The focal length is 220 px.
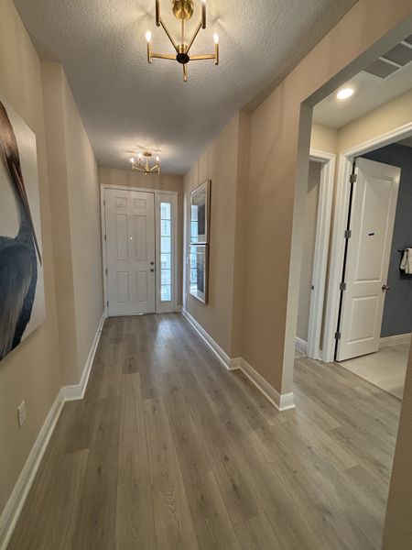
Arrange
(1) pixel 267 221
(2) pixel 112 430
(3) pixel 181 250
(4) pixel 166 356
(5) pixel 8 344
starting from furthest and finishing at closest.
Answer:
(3) pixel 181 250 → (4) pixel 166 356 → (1) pixel 267 221 → (2) pixel 112 430 → (5) pixel 8 344

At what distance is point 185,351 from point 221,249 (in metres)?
1.36

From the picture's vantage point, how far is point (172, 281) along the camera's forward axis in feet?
14.7

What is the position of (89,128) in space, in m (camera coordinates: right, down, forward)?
(-1.33, -1.66, 2.55)

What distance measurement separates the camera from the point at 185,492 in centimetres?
123

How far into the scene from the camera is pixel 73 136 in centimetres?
202

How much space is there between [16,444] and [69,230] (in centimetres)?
139

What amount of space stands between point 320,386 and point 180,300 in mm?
2945

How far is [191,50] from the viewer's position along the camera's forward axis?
153 cm

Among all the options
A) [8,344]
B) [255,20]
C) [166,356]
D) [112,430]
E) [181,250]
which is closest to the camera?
[8,344]

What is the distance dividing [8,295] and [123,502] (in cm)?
120

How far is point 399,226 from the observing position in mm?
2982

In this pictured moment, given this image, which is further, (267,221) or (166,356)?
(166,356)

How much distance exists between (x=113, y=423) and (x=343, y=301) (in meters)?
2.58

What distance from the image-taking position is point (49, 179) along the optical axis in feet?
5.60

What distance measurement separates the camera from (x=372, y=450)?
1507 millimetres

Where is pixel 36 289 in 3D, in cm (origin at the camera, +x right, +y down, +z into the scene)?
(-103, 9, 137)

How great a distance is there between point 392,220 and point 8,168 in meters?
3.54

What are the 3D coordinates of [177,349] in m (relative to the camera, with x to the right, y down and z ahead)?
(-0.37, 0.96, 2.90)

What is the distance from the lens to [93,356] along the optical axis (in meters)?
2.64

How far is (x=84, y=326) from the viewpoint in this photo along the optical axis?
2.27 meters

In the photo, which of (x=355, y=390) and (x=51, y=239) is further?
(x=355, y=390)

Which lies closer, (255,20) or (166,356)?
(255,20)
